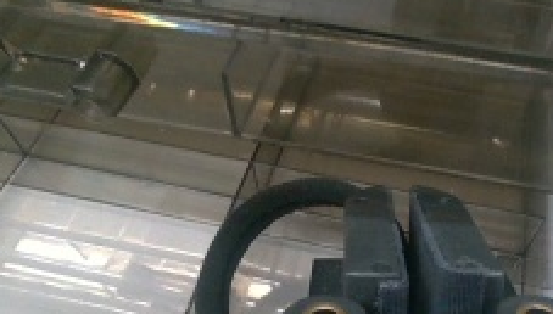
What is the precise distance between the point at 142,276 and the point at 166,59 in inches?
2.40

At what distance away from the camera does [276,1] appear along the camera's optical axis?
3.36 inches

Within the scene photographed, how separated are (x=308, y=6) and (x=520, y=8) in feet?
0.103

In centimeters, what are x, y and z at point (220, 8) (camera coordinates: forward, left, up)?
(9.0, 0.9, 2.4)

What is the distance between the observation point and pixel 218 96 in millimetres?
108

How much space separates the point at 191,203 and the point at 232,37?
0.068m

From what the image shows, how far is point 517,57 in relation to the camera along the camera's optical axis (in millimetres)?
79

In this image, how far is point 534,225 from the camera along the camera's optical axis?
0.133m

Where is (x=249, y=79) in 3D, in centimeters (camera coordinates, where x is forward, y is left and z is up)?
(10.1, 0.5, 1.4)

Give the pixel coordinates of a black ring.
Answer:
(232, 271)

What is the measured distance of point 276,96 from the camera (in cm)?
10.3

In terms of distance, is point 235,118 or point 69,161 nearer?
point 235,118

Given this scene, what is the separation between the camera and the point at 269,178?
5.96 inches

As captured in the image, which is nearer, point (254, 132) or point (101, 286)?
point (254, 132)

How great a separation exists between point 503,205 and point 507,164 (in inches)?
1.76

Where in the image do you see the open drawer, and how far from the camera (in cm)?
(45,259), 14.3 cm

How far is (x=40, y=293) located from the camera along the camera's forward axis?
0.136 meters

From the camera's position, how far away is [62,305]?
0.134 meters
